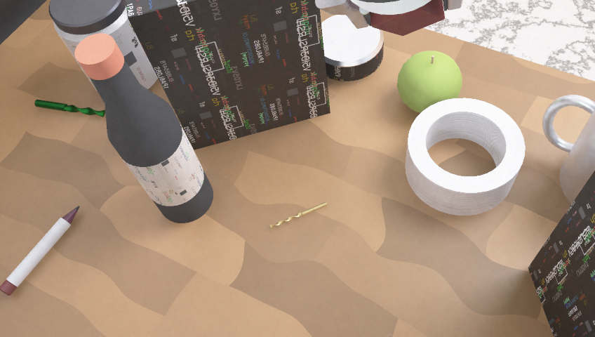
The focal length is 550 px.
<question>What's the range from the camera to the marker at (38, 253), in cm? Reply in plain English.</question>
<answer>The camera is 56.3 cm from the marker at (38, 253).</answer>
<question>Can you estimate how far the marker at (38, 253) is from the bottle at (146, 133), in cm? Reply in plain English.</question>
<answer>21.6 cm</answer>
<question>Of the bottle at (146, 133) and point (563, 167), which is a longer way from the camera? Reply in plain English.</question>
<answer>The more distant is point (563, 167).</answer>
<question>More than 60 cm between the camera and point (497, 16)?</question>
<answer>Yes</answer>
